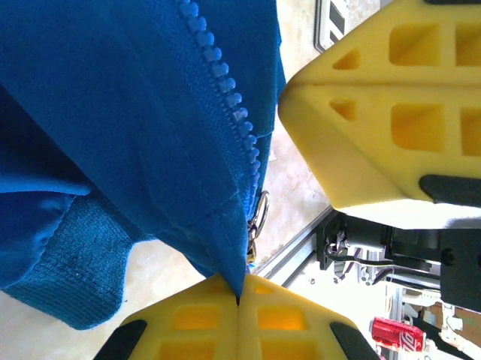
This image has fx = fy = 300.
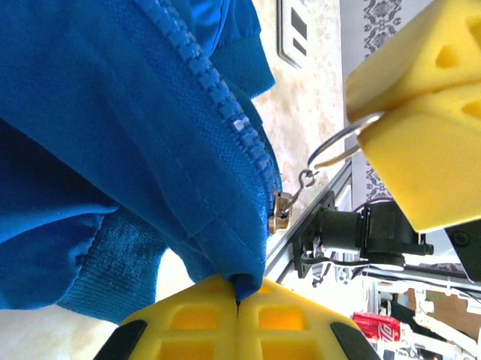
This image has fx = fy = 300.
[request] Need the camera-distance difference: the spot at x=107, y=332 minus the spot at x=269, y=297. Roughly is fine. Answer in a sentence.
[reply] The additional distance from the camera to the spot at x=107, y=332, beyond the spot at x=269, y=297, is 0.08 m.
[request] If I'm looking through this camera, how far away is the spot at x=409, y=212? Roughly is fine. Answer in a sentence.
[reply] Seen from the camera, the spot at x=409, y=212 lies at a depth of 0.07 m.
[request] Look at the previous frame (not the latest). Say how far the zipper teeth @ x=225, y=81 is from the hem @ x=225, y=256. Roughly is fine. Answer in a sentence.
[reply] The distance from the zipper teeth @ x=225, y=81 to the hem @ x=225, y=256 is 0.05 m.
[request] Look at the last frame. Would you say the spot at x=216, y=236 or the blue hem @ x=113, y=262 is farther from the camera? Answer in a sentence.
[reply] Of the spot at x=216, y=236 and the blue hem @ x=113, y=262, the one farther from the camera is the blue hem @ x=113, y=262.
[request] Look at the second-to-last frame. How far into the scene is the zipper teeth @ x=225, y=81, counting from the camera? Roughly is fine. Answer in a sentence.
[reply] Seen from the camera, the zipper teeth @ x=225, y=81 lies at a depth of 0.08 m.
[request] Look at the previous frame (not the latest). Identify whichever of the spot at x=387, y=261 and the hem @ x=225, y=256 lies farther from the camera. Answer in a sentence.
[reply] Of the spot at x=387, y=261 and the hem @ x=225, y=256, the one with the larger depth is the spot at x=387, y=261.
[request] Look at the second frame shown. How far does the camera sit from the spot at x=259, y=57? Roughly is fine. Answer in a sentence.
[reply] The spot at x=259, y=57 lies at roughly 0.22 m from the camera.
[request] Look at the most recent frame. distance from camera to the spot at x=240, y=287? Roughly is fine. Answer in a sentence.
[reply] In camera coordinates, the spot at x=240, y=287 has a depth of 0.08 m.
